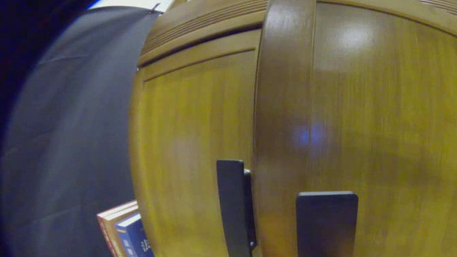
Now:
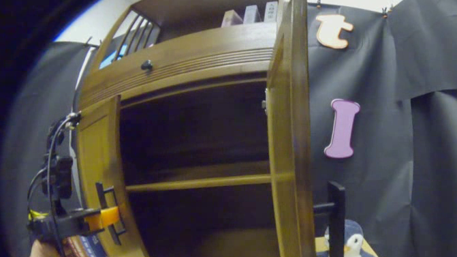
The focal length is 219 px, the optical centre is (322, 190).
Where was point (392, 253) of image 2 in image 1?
out of view
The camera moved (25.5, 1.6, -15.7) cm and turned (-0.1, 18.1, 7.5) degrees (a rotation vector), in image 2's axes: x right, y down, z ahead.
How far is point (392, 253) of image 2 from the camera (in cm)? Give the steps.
Match in image 1: out of view, so can't triangulate
Depth by eye ≈ 118.8 cm
